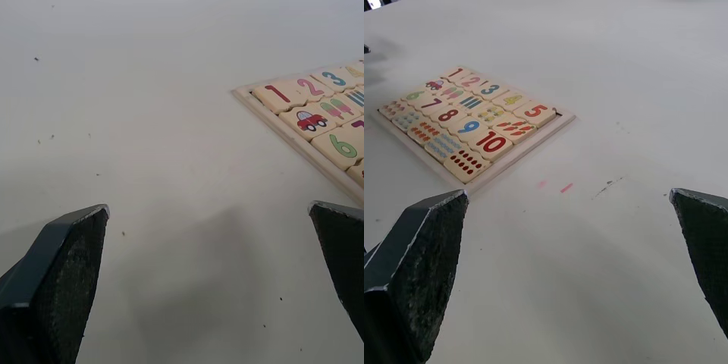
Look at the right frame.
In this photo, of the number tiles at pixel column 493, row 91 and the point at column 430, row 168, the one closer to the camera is the point at column 430, row 168.
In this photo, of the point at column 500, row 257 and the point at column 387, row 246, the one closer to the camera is the point at column 387, row 246.
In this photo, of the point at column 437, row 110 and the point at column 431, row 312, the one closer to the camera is the point at column 431, row 312.
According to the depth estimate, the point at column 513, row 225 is 201 millimeters from the camera.
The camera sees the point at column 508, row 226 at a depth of 201 millimeters.
